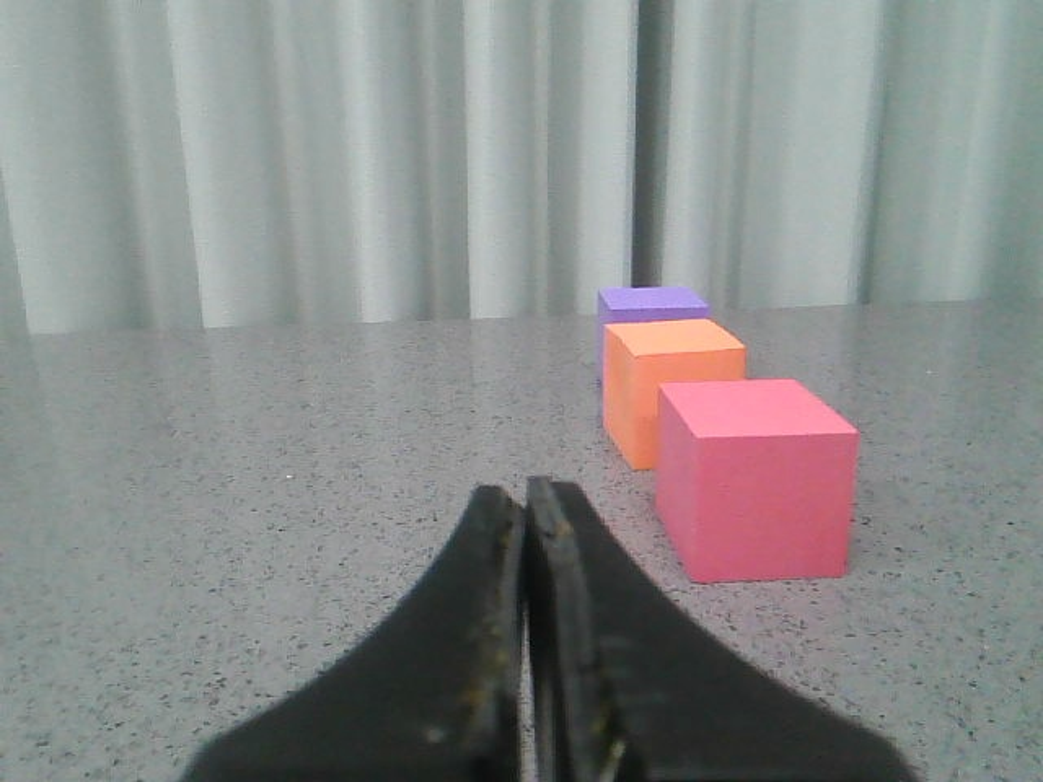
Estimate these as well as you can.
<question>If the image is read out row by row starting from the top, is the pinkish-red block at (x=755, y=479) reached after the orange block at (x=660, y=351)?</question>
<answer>yes</answer>
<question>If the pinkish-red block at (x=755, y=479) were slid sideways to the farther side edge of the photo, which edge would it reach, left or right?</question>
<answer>left</answer>
